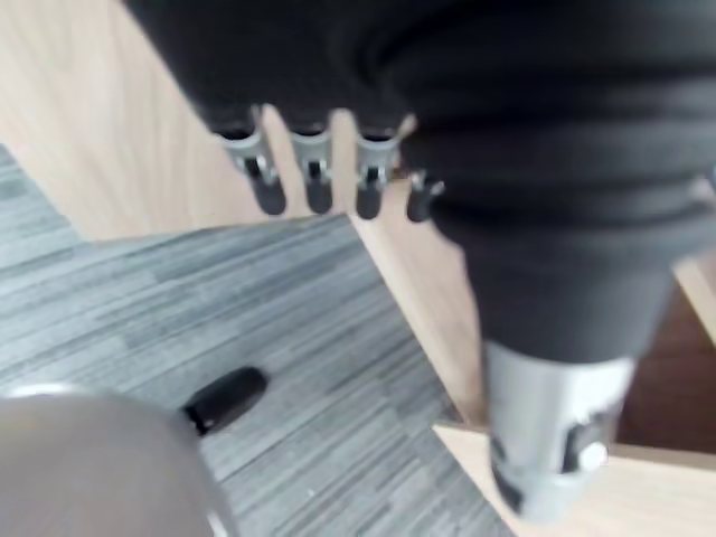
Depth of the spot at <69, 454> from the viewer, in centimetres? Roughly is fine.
17 centimetres

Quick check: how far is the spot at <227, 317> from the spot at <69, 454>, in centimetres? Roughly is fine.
39 centimetres

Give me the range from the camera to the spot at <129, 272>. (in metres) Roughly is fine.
0.51 metres

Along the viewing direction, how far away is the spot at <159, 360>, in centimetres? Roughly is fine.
50 centimetres

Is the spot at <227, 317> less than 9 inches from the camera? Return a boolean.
false

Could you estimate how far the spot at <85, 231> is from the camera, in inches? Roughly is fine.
17 inches

